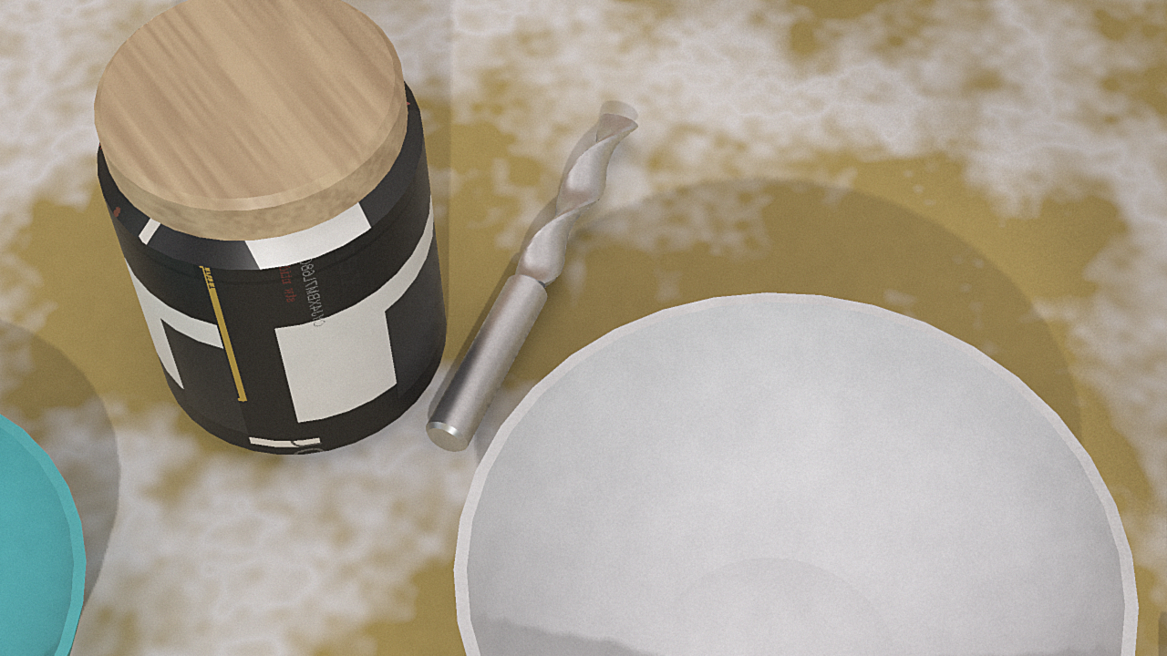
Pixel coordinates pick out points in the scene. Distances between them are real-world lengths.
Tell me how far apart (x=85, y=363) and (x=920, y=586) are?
9.62 inches

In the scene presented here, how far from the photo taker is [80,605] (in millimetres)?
444

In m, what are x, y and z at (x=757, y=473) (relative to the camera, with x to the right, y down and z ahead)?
(0.046, 0.039, 0.489)

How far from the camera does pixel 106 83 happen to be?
0.446 metres

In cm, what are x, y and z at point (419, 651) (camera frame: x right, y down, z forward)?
(-4.2, 8.4, 47.4)

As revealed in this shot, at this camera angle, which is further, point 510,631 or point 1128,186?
point 1128,186

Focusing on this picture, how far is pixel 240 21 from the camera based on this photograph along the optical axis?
458 mm

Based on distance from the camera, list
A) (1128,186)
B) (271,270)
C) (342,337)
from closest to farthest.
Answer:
(271,270), (342,337), (1128,186)

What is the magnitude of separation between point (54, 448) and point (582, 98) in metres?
0.198

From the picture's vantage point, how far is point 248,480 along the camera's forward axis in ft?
1.658

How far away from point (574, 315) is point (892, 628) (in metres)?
0.133

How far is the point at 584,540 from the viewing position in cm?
47.1

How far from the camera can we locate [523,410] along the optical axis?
0.448 metres

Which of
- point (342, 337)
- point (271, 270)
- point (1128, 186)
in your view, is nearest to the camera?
point (271, 270)

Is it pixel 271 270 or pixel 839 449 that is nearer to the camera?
pixel 271 270

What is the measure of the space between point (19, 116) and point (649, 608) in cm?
26.7

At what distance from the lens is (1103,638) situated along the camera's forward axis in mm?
421

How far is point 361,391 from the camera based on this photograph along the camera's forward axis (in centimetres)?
48.9

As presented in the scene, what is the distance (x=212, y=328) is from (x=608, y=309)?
12.8 centimetres

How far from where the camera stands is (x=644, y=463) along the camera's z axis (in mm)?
481

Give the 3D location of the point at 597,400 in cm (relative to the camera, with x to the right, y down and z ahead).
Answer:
(0.4, 1.8, 46.7)

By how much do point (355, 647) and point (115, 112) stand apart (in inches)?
5.86
